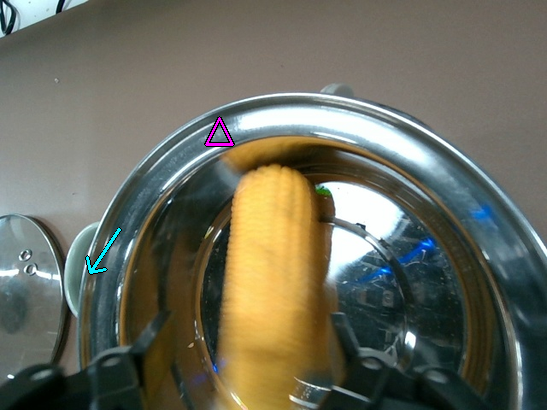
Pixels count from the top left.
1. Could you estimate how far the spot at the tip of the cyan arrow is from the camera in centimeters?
19.5
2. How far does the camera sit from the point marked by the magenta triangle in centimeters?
17.1
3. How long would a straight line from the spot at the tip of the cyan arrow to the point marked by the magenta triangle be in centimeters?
11.5
